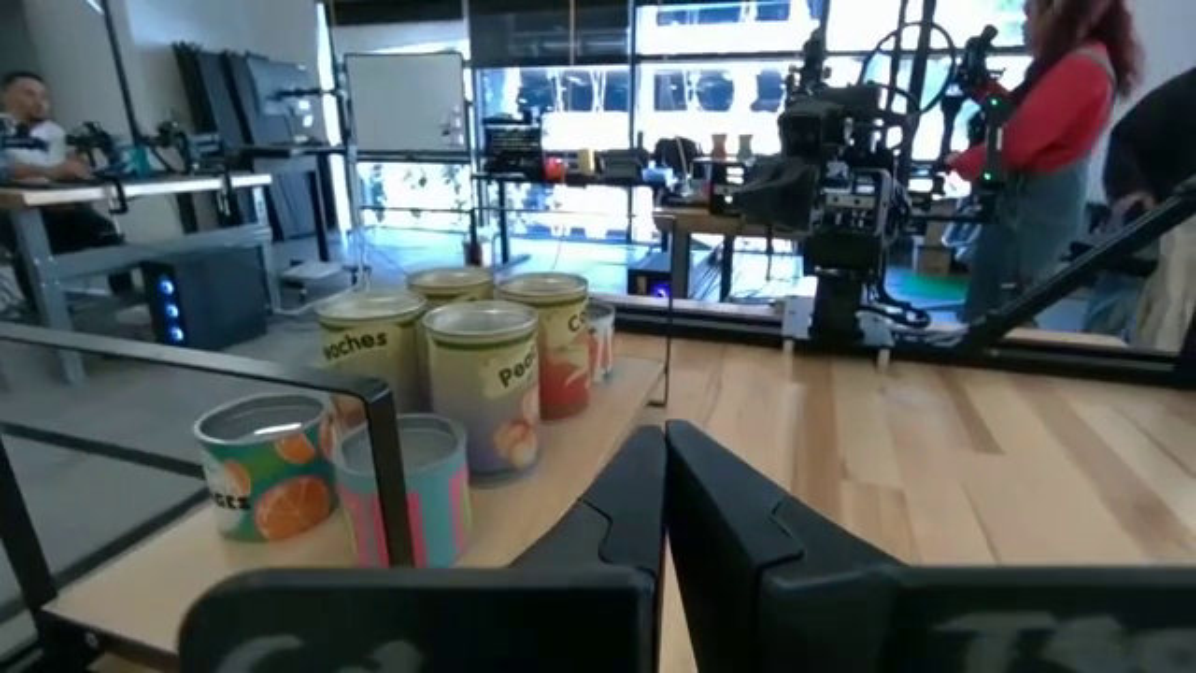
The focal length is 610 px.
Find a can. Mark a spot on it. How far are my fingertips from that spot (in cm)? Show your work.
Where the fingertips would meet: pixel (660, 448), depth: about 11.0 cm
Can: pixel (264, 436), depth: about 30.0 cm
Ahead = object depth - fingertip depth = 30.0 - 11.0 = 19.0 cm
Right of the fingertips: about -18.0 cm
Down from the fingertips: about 2.8 cm
Distance = sqrt(ahead^2 + right^2 + down^2) = sqrt(19.0^2 + (-18.0)^2 + 2.8^2) = 26.3 cm
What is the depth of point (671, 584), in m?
0.341
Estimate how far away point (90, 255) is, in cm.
257.1
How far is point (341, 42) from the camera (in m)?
4.156
